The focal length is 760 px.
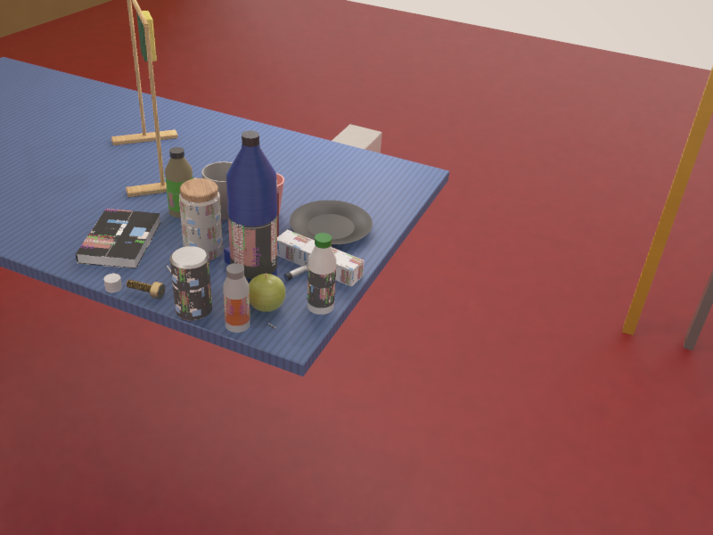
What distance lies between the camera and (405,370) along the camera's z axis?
2.57 m

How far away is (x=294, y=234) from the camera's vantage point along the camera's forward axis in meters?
1.53

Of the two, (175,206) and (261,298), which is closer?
(261,298)

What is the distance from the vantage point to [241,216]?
1325 millimetres

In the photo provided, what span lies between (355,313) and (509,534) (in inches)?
40.04

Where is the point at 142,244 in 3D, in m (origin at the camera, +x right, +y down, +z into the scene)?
(-0.425, -0.045, 1.499)

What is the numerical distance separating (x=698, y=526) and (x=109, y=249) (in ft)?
5.76

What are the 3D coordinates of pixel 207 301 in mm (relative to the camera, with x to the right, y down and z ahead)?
(-266, 61, 1346)

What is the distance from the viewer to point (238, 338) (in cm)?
132.4

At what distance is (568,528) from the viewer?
2.10m

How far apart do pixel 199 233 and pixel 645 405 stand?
1.72 meters

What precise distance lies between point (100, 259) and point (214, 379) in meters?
1.09

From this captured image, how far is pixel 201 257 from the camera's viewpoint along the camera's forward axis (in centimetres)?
130.6

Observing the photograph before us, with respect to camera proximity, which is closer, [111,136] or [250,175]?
[250,175]

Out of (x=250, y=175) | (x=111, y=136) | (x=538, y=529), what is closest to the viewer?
(x=250, y=175)

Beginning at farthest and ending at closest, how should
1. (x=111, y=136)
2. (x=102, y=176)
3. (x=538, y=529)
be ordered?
(x=538, y=529) > (x=111, y=136) > (x=102, y=176)

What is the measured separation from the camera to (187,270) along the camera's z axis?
128.6 centimetres

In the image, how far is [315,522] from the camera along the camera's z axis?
2064 millimetres

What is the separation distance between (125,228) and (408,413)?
1208 millimetres

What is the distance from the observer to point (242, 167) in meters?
1.29

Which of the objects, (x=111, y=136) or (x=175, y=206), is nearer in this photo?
(x=175, y=206)

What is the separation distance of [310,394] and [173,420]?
1.435 ft

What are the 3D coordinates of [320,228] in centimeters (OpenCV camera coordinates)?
(-7.7, -8.3, 161.8)
